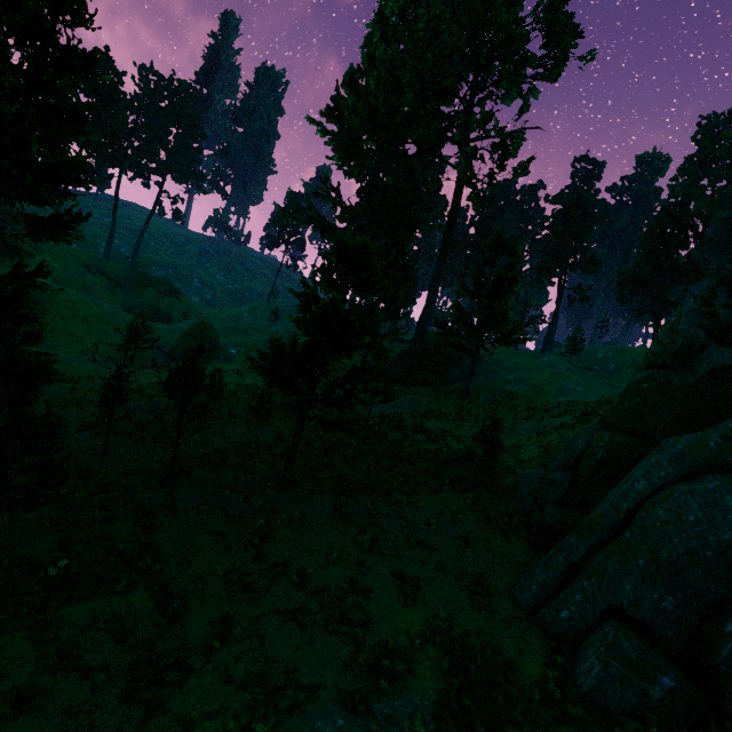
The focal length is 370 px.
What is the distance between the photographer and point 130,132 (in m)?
68.1

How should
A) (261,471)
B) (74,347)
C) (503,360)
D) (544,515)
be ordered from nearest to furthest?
(544,515)
(261,471)
(74,347)
(503,360)

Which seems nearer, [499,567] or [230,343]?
[499,567]

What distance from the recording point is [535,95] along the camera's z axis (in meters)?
41.3

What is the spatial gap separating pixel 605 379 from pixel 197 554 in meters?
58.5

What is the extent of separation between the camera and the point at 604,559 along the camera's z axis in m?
10.4

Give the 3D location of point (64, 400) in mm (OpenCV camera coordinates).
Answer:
(-22336, 2585, 27125)

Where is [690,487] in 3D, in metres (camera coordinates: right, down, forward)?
(9.18, 3.45, 10.36)

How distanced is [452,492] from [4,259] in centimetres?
6286

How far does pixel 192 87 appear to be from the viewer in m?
66.4

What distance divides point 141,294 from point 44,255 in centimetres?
1311

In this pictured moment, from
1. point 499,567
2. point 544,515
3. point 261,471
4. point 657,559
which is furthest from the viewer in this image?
point 261,471

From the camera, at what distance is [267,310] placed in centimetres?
7638

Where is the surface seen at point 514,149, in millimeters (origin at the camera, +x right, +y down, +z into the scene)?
(15163, -22189, 37469)

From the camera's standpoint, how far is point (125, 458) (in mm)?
20234

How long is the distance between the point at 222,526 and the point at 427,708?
9211 mm

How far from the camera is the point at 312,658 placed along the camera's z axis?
8586mm

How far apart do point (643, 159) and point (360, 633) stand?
327ft

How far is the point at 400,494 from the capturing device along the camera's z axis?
53.9 ft

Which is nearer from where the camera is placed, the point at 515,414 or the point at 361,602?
the point at 361,602

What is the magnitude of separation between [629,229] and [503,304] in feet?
210

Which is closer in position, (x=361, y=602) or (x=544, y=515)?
(x=361, y=602)

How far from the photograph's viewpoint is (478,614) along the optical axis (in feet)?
34.4
